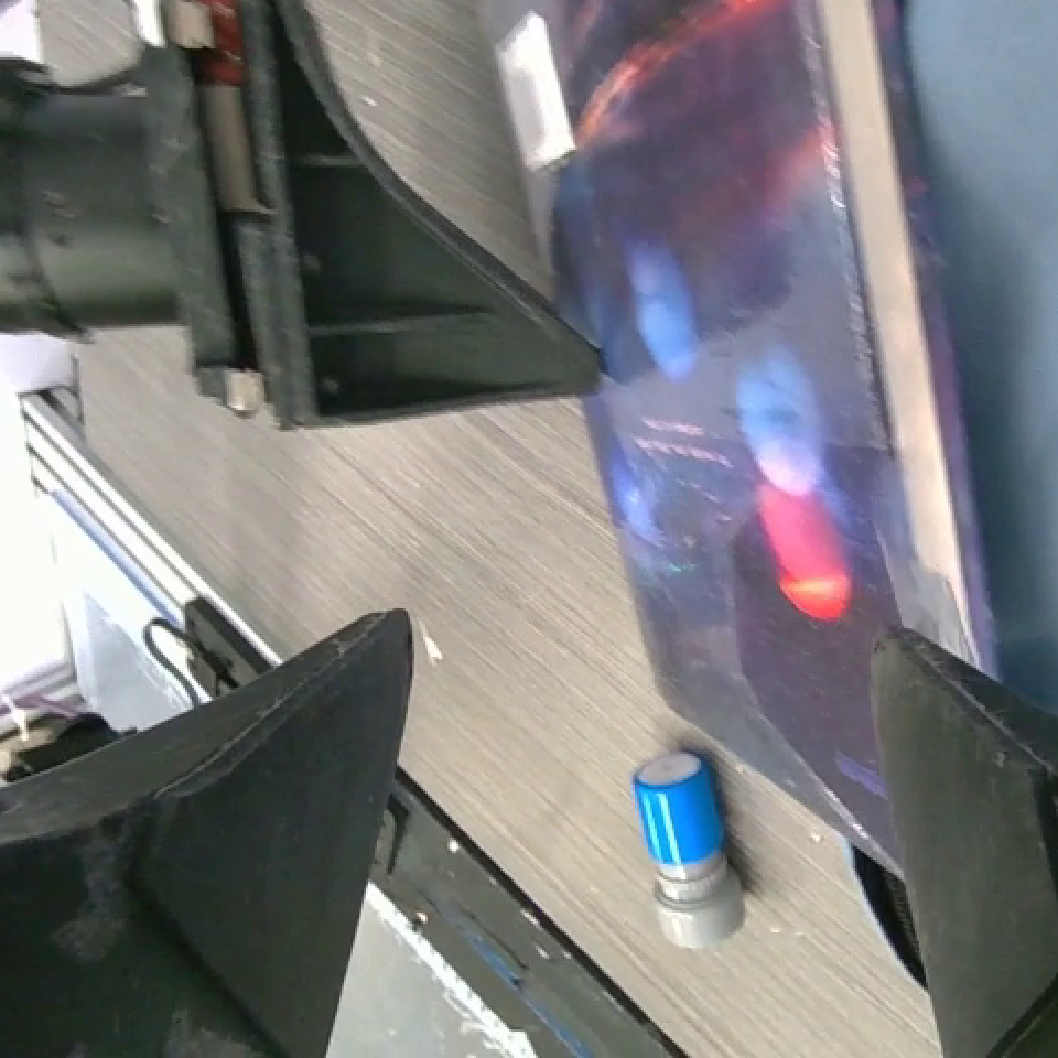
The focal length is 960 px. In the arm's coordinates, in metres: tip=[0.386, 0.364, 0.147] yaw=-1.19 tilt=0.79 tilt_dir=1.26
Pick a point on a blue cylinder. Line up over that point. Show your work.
Blue cylinder: pixel (677, 803)
Going straight down, the gripper lands at: (863, 497)
Gap right in the image ≈ -0.073 m
Gap up in the image ≈ -0.143 m
Image right, in the arm's axes = (cos(yaw), sin(yaw)) = (cos(-1.19), sin(-1.19)) = (0.372, -0.928)
Image up, in the arm's axes = (-sin(yaw), cos(yaw)) = (0.928, 0.372)
Move = gap right × image right + gap up × image up = -0.073 × (0.372, -0.928) + (-0.143) × (0.928, 0.372) = (-0.160, 0.015) m
Target = tip + move = (0.386, 0.364) + (-0.160, 0.015) = (0.226, 0.379) m
Length of the move = √((-0.160)² + 0.015²) = 0.161 m
Lined up to begin with (within 0.02 m)? 0.161 ≥ 0.02, so no
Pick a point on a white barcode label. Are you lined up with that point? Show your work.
White barcode label: pixel (527, 65)
Going straight down, the gripper lands at: (863, 497)
Gap right in the image ≈ -0.122 m
Gap up in the image ≈ 0.089 m
Image right, in the arm's axes = (cos(yaw), sin(yaw)) = (cos(-1.19), sin(-1.19)) = (0.372, -0.928)
Image up, in the arm's axes = (-sin(yaw), cos(yaw)) = (0.928, 0.372)
Move = gap right × image right + gap up × image up = -0.122 × (0.372, -0.928) + 0.089 × (0.928, 0.372) = (0.037, 0.146) m
Target = tip + move = (0.386, 0.364) + (0.037, 0.146) = (0.423, 0.510) m
Length of the move = √(0.037² + 0.146²) = 0.151 m
Lined up (within 0.02 m)? 0.151 ≥ 0.02, so no
